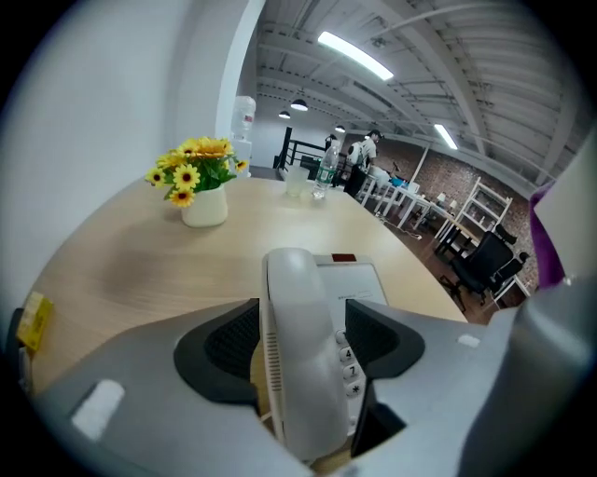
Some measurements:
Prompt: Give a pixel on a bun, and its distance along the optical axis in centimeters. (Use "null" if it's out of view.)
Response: null

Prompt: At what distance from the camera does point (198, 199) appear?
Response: Roughly 22.9 cm.

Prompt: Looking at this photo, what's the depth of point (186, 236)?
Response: Roughly 23.3 cm.

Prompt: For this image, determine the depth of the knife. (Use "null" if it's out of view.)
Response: null

